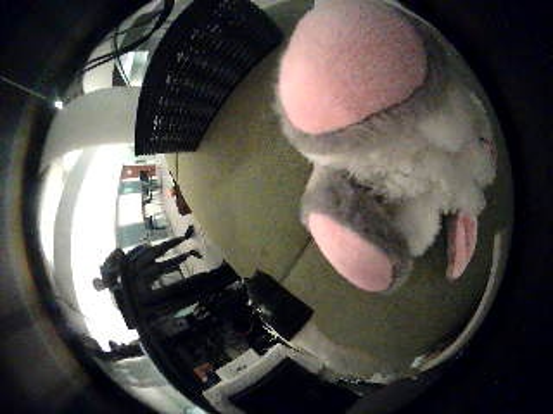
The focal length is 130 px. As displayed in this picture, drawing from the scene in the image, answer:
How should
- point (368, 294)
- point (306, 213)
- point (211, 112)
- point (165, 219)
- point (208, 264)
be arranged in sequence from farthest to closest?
point (165, 219) > point (208, 264) > point (211, 112) > point (368, 294) > point (306, 213)

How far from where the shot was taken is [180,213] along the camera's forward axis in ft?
3.49

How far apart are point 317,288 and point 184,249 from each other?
3296mm

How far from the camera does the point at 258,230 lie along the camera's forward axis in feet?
0.61

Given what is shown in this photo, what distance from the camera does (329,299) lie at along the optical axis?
0.13m

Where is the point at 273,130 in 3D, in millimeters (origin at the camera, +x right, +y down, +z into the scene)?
(-1, -89, 143)

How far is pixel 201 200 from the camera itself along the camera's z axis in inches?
11.87

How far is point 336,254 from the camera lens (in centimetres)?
6.4

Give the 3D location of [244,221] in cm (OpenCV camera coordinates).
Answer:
(-4.8, 2.8, 20.1)

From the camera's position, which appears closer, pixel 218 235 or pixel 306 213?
pixel 306 213

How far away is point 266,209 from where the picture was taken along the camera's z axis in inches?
6.65

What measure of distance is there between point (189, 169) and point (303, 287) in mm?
406

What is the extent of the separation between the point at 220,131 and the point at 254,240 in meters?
0.20

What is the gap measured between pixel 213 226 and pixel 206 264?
5.788ft

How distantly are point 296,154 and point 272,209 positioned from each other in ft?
0.24

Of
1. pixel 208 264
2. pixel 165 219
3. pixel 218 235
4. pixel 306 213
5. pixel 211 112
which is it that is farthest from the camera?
pixel 165 219

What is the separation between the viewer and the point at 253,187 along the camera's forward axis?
177mm

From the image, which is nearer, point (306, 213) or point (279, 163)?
point (306, 213)

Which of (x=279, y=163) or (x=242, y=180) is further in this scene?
(x=242, y=180)

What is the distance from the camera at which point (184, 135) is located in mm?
210

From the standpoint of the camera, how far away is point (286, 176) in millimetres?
145

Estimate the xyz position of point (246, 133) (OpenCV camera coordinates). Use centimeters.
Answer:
(-4.1, -10.1, 17.0)

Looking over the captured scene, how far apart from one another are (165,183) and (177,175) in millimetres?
4466
